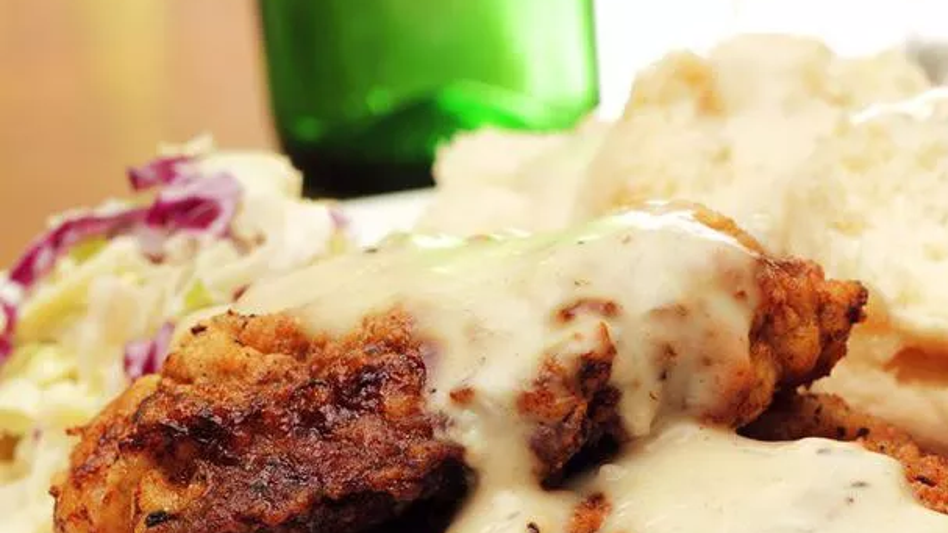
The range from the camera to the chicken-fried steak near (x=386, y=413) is 382 millimetres.
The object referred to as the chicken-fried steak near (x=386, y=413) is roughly 122 millimetres long.
